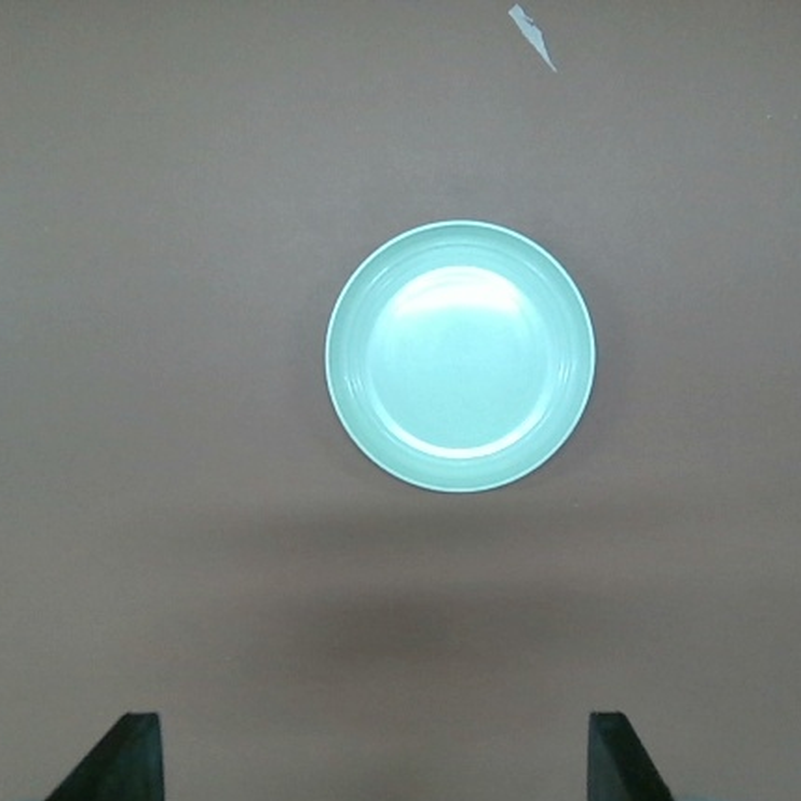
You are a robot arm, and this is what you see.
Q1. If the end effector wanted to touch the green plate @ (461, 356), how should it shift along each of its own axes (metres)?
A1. Right: 0.038 m, up: 0.103 m and forward: 0.396 m

